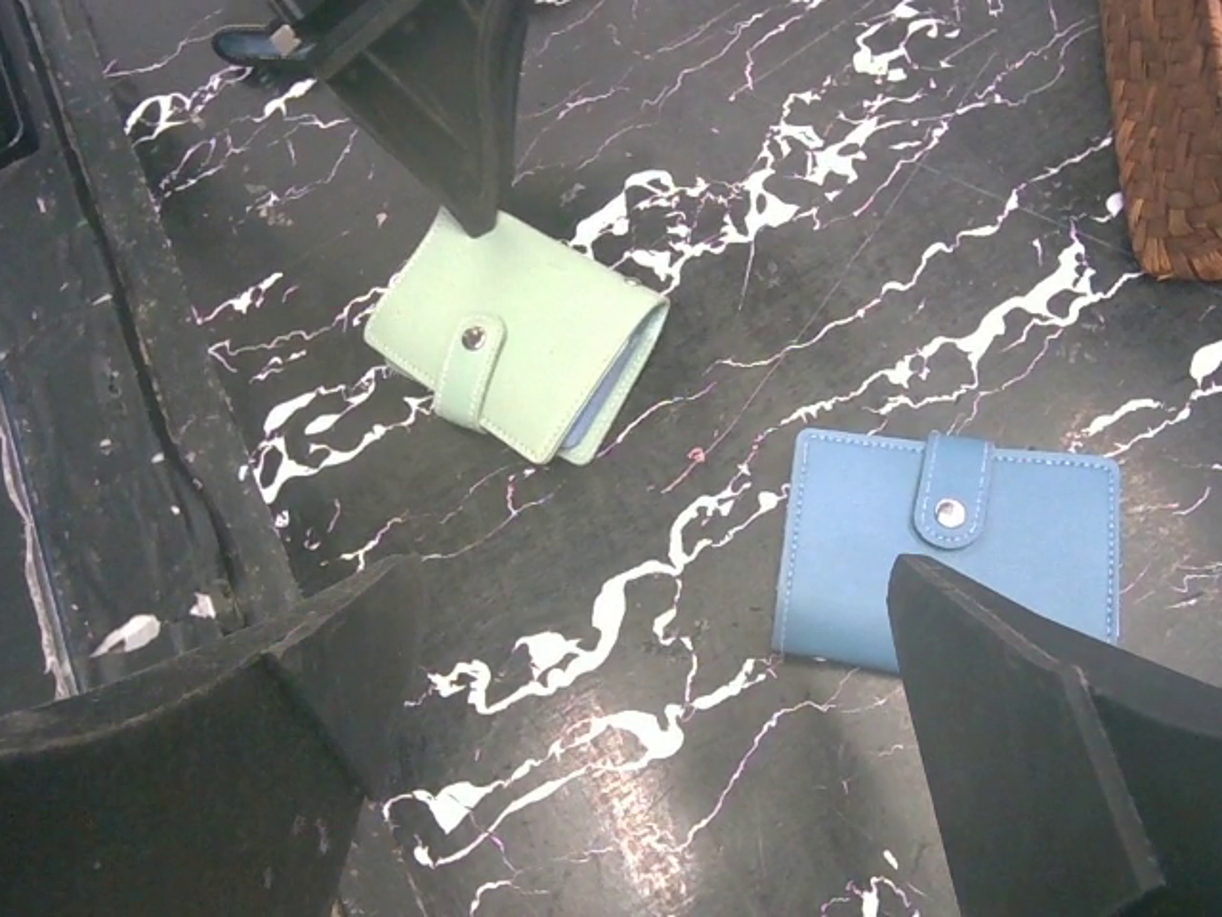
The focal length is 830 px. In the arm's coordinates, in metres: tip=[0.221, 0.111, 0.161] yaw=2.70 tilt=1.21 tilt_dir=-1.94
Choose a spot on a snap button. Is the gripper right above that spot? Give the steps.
Snap button: pixel (948, 511)
Where the gripper would land: (729, 661)
Error right in the image ≈ 0.075 m
Error up in the image ≈ 0.043 m
Image right, in the arm's axes = (cos(yaw), sin(yaw)) = (cos(2.70), sin(2.70)) = (-0.904, 0.427)
Image up, in the arm's axes = (-sin(yaw), cos(yaw)) = (-0.427, -0.904)
Move = error right × image right + error up × image up = 0.075 × (-0.904, 0.427) + 0.043 × (-0.427, -0.904) = (-0.086, -0.007) m
Target = tip + move = (0.221, 0.111) + (-0.086, -0.007) = (0.135, 0.104) m
Length of the move = √((-0.086)² + (-0.007)²) = 0.086 m
Lined up (within 0.02 m)? 0.086 ≥ 0.02, so no
